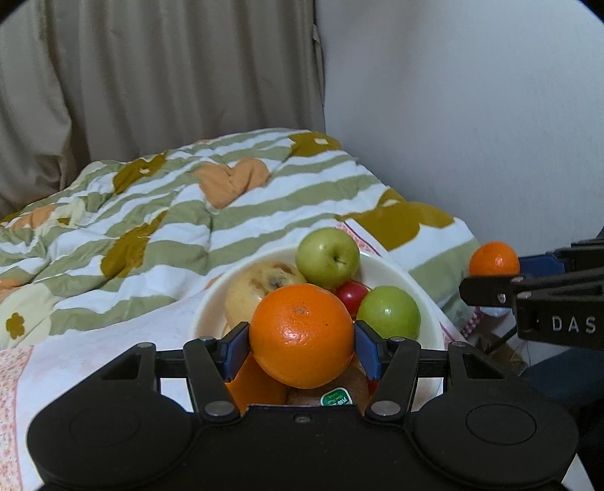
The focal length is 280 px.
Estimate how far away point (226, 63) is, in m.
0.954
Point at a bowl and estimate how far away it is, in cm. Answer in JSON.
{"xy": [374, 271], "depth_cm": 26.2}
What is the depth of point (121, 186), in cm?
80.9
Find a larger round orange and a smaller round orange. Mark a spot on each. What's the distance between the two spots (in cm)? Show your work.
Larger round orange: pixel (301, 326), depth ~ 12.8 cm
Smaller round orange: pixel (493, 258), depth ~ 14.2 cm
Offset in the image plane ~ 12.1 cm
Depth offset = 14.2 - 12.8 = 1.4 cm
Straight-line distance = sqrt(offset in the image plane**2 + depth offset**2) = sqrt(12.1**2 + 1.4**2) = 12.2 cm
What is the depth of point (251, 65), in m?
1.023
